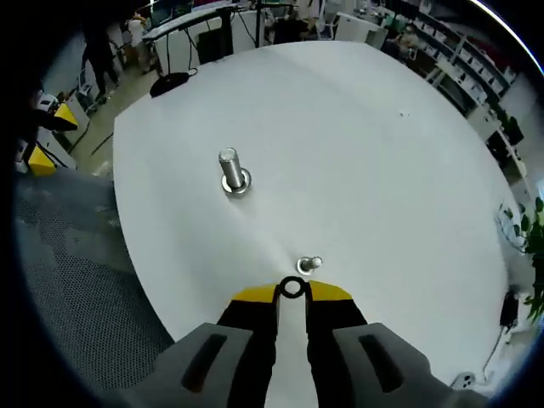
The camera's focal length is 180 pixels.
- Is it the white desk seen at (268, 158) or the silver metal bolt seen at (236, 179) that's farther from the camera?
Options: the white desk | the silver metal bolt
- the white desk
